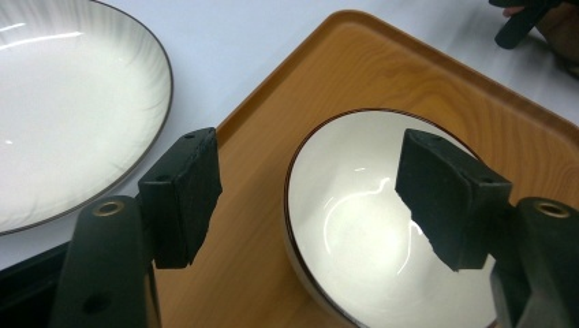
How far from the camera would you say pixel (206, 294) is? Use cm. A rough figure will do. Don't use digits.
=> Seventeen centimetres.
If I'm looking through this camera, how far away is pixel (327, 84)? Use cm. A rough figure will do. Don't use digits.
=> Twenty-six centimetres.
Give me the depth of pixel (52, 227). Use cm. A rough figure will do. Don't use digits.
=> Seventeen centimetres.
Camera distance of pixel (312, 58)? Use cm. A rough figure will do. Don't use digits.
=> Twenty-seven centimetres.
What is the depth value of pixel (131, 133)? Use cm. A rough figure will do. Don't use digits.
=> Twenty centimetres.
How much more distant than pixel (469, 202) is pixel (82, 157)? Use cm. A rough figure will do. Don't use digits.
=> Twelve centimetres.
